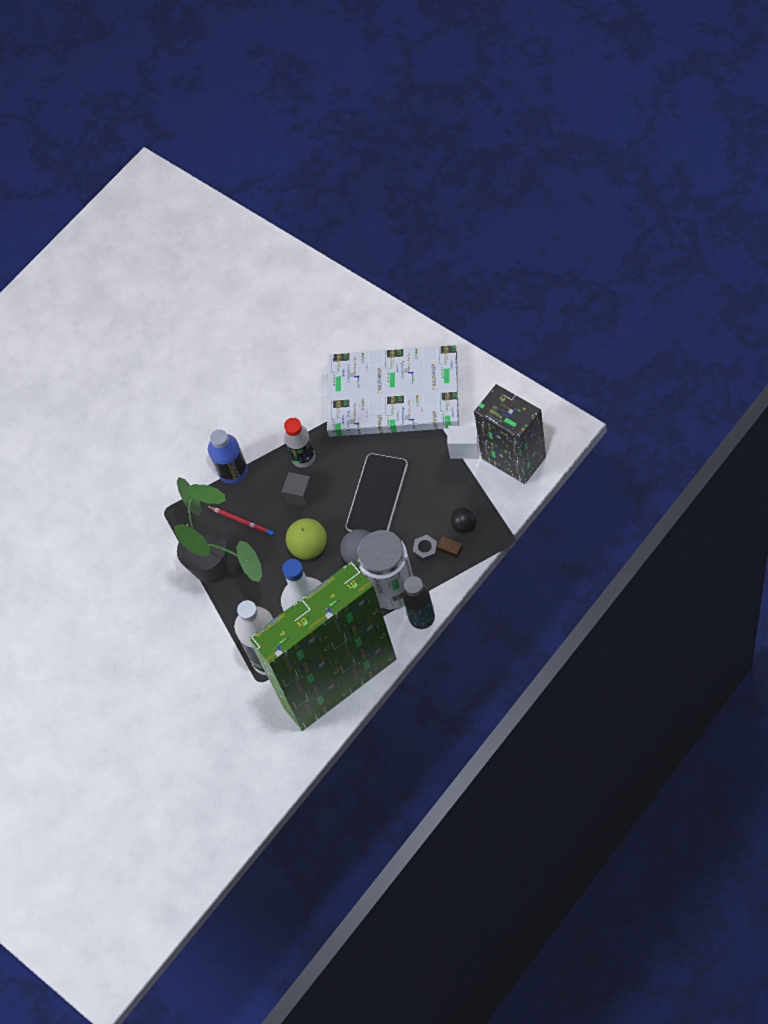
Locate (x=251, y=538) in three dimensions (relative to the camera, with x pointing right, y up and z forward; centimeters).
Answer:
(-23.1, -4.6, 311.5)

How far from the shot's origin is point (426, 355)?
126.53 inches

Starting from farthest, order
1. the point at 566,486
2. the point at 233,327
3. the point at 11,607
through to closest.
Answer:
the point at 566,486, the point at 233,327, the point at 11,607

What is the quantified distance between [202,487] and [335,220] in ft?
5.049

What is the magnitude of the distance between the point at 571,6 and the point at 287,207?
2.928 feet

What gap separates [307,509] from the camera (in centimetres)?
312.7

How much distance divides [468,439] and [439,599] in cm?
28.7

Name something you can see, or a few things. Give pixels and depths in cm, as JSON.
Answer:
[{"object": "book", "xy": [392, 390], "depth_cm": 318.9}, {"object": "jar", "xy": [385, 566], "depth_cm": 289.0}]

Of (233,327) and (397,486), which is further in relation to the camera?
(233,327)

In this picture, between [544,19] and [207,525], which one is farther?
[544,19]

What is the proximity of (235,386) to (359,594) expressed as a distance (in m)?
0.697

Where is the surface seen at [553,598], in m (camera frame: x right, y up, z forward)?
(0.353, -0.180, 3.713)

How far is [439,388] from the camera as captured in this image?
3179 millimetres

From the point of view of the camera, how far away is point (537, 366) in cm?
397.6

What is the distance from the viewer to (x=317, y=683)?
284.0 centimetres

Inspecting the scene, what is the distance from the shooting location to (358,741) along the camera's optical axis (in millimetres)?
3624

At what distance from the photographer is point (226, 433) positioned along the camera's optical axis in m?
3.079

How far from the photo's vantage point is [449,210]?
4.203 meters
